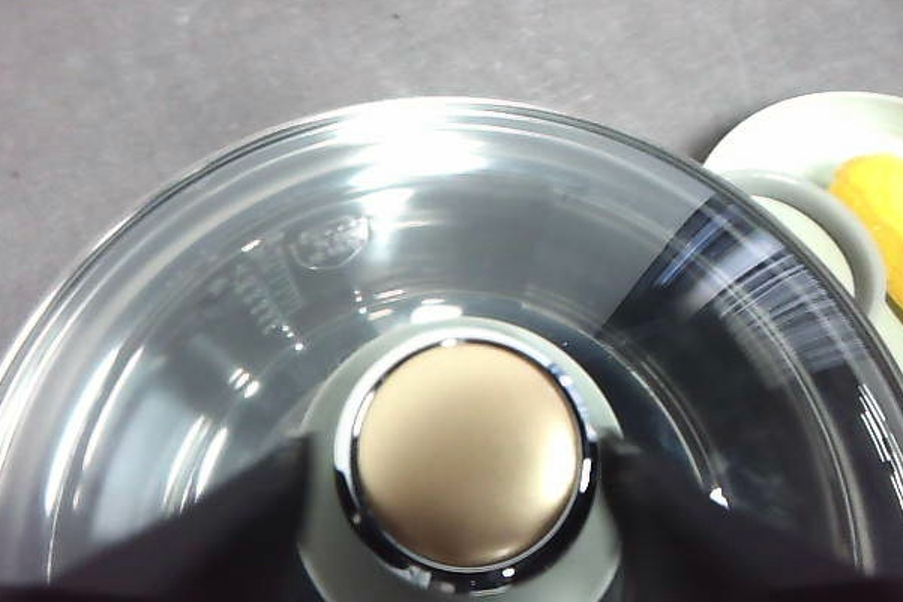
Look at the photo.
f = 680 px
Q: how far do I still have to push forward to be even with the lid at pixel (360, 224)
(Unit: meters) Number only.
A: 0.089
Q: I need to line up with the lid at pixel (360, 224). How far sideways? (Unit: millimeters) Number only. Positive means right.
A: -29
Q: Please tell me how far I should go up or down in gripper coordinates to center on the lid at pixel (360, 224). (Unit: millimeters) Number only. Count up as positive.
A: 25
